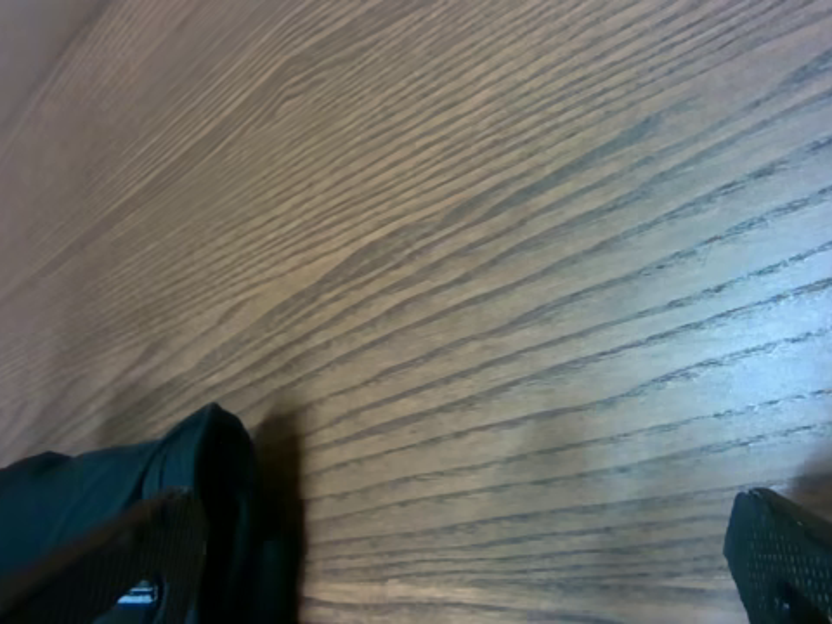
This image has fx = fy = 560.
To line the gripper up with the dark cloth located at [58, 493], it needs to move one hundred seventy-six millimetres to the left.
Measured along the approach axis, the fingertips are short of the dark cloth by one hundred twelve millimetres.
